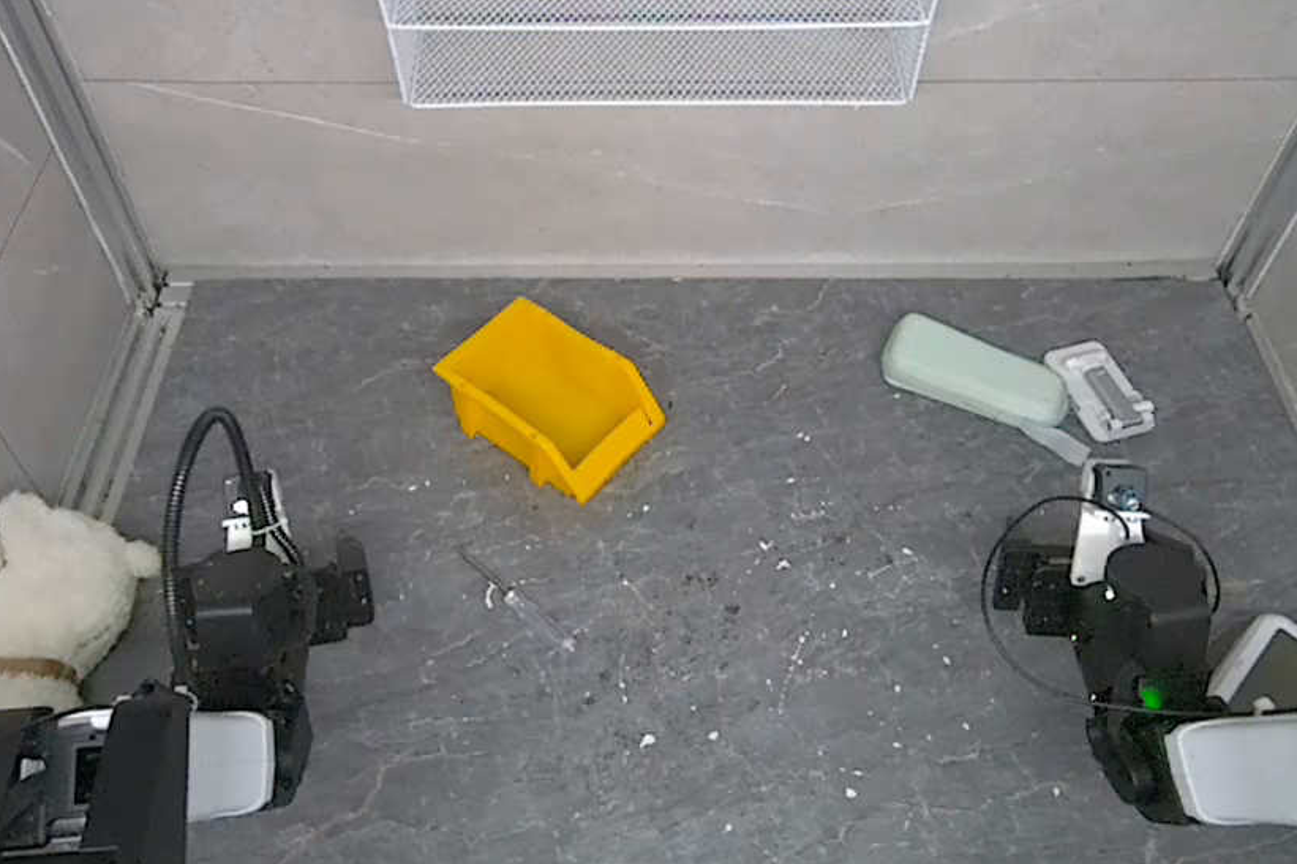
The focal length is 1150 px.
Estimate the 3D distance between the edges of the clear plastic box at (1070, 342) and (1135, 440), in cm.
11.2
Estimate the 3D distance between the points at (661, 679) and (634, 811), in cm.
10.7
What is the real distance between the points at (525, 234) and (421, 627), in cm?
45.5
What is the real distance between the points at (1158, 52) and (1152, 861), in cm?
70.3
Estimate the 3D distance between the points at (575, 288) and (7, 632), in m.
0.609
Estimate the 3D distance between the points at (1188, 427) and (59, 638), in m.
1.013
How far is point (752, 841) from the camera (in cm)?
86.1
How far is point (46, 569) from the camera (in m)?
0.901
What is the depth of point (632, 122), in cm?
113.2
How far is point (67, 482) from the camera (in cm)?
113.3
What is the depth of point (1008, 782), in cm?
89.0
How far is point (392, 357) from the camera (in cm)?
117.0
